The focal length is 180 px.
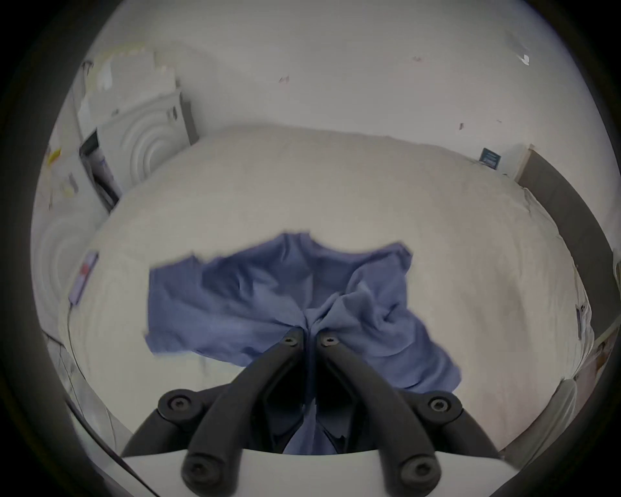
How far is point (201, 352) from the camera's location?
18.6 cm

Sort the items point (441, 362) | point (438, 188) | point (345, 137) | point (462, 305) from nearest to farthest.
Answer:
1. point (441, 362)
2. point (462, 305)
3. point (438, 188)
4. point (345, 137)

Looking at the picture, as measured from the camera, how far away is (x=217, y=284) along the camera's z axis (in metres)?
0.24

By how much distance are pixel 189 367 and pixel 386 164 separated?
2.240ft

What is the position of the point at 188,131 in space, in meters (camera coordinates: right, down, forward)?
(-0.740, -0.707, 0.791)

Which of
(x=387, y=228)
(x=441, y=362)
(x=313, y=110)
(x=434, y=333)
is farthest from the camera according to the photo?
(x=313, y=110)

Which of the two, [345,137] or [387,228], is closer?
[387,228]

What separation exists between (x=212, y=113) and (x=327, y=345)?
128.7cm

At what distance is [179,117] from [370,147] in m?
1.03

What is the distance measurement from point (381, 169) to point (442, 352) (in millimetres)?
491

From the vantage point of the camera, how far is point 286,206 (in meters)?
0.36

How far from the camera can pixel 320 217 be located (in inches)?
13.42

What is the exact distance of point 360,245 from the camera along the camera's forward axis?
303 mm

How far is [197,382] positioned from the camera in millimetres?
165

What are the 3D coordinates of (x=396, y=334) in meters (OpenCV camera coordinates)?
(0.101, 0.101, 0.188)

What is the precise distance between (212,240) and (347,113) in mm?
902

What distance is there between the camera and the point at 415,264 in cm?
27.8

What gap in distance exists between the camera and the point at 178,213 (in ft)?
1.16

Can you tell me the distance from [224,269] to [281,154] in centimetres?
43.9

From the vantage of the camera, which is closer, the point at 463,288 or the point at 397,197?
the point at 463,288

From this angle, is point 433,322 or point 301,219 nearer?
point 433,322

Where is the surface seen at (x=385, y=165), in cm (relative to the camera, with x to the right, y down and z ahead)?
(23.8, -26.8, 51.5)

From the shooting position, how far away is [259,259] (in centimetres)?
26.4
